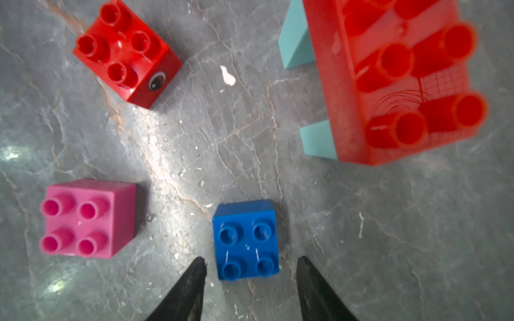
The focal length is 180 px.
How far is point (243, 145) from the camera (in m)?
0.106
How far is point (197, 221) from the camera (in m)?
0.108
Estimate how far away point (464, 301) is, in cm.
11.8
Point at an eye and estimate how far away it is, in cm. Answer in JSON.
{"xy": [157, 81], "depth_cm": 9.3}
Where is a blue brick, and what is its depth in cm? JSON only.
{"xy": [246, 240], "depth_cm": 9.0}
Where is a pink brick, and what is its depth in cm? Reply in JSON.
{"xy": [89, 219], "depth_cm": 8.3}
